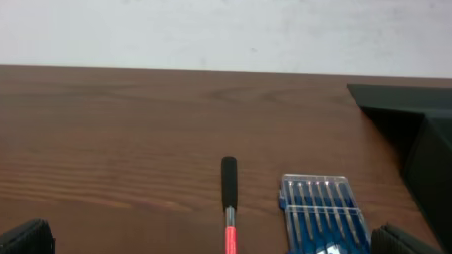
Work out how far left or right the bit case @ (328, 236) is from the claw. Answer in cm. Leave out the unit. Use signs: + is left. -10.2
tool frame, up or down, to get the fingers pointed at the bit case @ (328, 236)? down
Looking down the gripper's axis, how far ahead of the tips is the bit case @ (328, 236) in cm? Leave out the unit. 14.4
